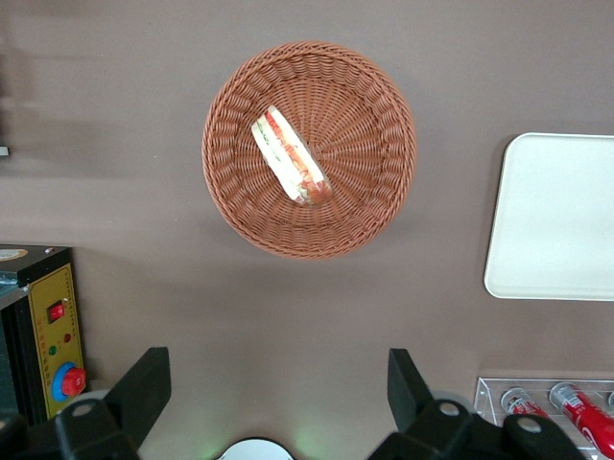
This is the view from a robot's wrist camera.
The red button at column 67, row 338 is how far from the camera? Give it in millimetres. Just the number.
585
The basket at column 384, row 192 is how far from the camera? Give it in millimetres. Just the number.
545
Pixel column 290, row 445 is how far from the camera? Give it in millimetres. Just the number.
700
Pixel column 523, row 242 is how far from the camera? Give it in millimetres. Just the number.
598
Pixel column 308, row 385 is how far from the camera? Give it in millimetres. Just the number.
666
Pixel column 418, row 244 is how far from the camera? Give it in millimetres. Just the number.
598
